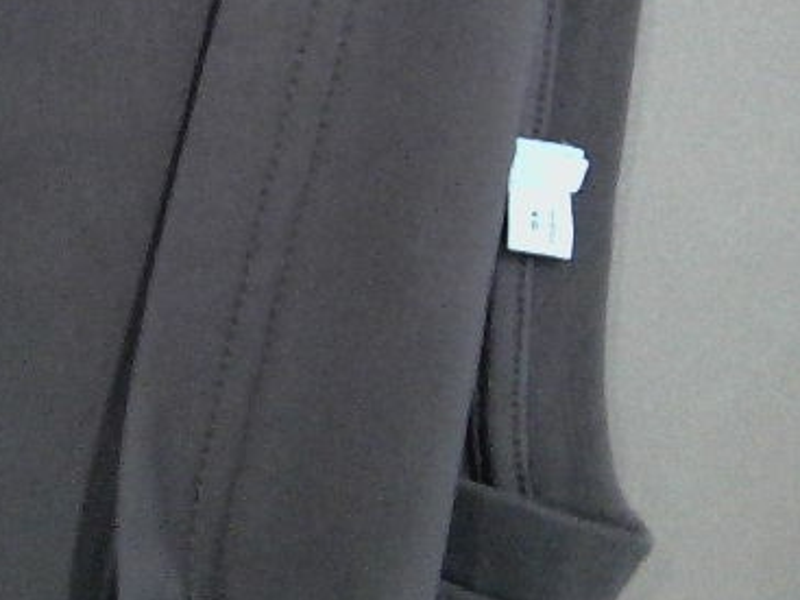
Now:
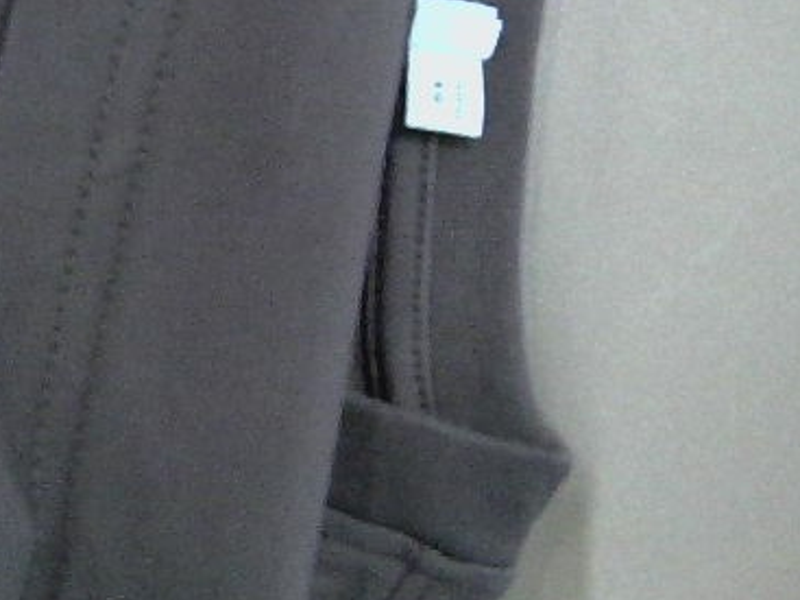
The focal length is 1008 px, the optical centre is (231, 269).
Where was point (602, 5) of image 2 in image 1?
[672, 145]
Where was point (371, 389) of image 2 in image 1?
[476, 475]
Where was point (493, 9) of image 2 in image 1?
[580, 150]
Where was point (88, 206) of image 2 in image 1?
[240, 314]
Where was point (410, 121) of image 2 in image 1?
[511, 244]
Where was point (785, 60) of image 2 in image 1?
out of view
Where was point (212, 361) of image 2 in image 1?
[342, 448]
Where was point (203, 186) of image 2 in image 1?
[336, 298]
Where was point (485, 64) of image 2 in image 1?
[573, 196]
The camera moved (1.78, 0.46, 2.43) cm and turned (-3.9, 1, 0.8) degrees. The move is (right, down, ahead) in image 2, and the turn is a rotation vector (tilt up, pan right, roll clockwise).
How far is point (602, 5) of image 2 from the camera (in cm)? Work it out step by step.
Same point in image 1: (672, 145)
Lens distortion: small
With the camera's turn undone = (672, 145) rotated by (3.9, -1, -0.8) degrees = (654, 70)
Shift in y = 70 − 5 = 65 px
Pixels from centre = 70 − 269 = -199 px
Depth = (focal length × move down − pixels from centre × move ahead) / shift = (1008 × 0.46 − (-199) × 2.43) / 65 = (463.68 − (-483.57)) / 65 = 947.25 / 65 = 14.6 cm
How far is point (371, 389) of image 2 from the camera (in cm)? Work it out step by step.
Same point in image 1: (476, 475)
Lens distortion: small
With the camera's turn undone = (476, 475) rotated by (3.9, -1, -0.8) degrees = (457, 400)
Shift in x = 457 − 371 = 86 px
Pixels from centre = 457 − 231 = 226 px
Depth = (focal length × move right − pixels from centre × move ahead) / shift = (1008 × 1.78 − 226 × 2.43) / 86 = (1794.24 − 549.18) / 86 = 1245.06 / 86 = 14.5 cm
